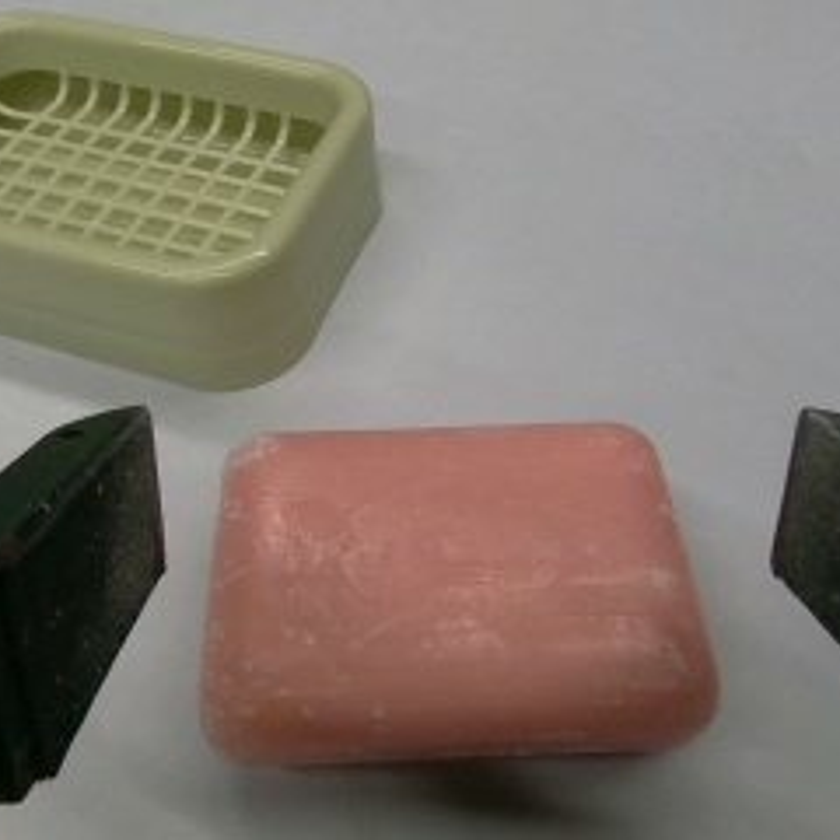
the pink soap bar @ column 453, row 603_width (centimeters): 5.0
